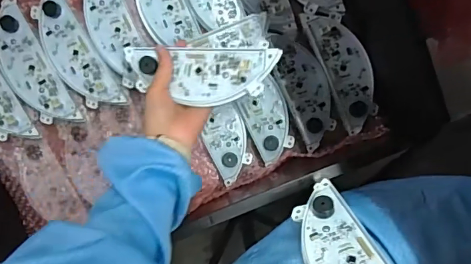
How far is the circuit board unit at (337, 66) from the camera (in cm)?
60.4
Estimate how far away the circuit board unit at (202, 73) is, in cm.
50.6
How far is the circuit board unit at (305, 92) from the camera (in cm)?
61.4
